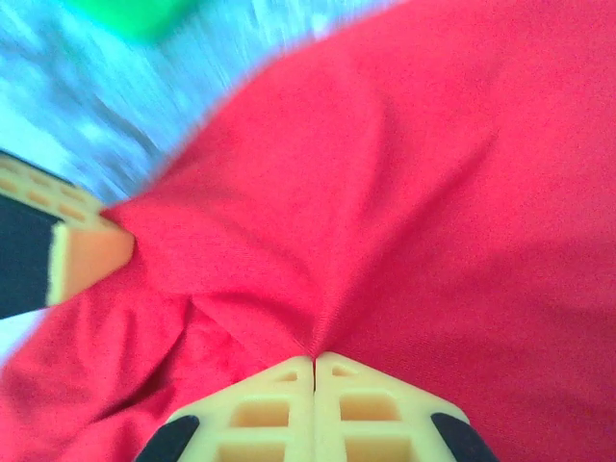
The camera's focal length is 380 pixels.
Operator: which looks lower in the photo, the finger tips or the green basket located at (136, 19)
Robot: the finger tips
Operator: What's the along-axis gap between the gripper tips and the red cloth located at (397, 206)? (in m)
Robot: 0.079
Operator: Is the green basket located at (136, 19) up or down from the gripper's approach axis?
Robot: up
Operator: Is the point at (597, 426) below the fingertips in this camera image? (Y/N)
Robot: Y
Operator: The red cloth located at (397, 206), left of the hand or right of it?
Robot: right
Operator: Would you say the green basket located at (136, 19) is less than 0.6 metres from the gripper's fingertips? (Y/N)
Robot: Y
